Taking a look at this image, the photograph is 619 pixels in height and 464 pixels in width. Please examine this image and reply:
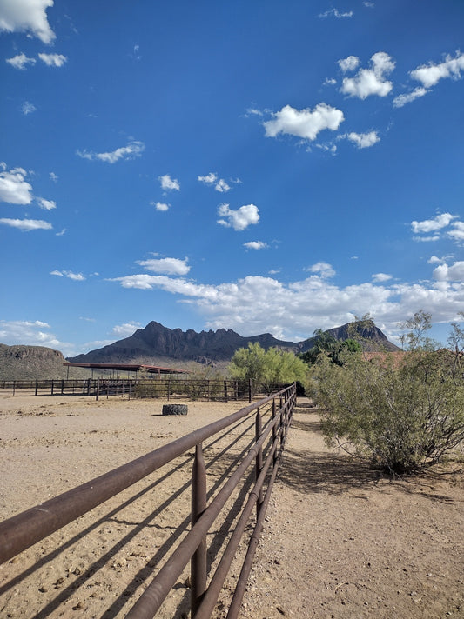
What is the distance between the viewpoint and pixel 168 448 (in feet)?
4.45

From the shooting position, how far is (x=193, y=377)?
30.8 metres

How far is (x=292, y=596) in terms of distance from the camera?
266cm

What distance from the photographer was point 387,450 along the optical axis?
5852 millimetres

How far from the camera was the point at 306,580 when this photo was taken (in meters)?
2.88

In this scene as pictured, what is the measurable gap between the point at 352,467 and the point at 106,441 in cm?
540

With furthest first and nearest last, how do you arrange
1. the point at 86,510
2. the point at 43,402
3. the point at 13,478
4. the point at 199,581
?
the point at 43,402 > the point at 13,478 > the point at 199,581 > the point at 86,510

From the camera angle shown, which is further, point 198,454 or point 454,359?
point 454,359

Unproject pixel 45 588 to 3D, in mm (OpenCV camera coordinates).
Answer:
(-1301, 1949, 2770)

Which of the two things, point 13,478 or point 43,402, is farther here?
point 43,402

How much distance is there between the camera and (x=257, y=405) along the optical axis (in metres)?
3.53

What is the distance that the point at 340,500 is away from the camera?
4.84m

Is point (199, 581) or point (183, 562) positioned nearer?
point (183, 562)

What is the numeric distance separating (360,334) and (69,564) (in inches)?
380

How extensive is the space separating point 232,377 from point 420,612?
105 ft

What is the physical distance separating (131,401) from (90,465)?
692 inches

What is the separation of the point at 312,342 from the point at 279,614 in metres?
59.9

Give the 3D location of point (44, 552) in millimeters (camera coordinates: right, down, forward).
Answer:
(-1564, 2033, 3312)

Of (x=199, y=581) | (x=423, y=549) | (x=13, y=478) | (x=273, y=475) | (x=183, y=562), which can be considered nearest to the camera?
(x=183, y=562)

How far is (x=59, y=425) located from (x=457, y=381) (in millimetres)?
10745

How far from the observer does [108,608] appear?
252 centimetres

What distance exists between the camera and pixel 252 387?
31.4 m

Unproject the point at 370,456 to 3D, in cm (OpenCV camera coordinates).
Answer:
(220, 234, 629)
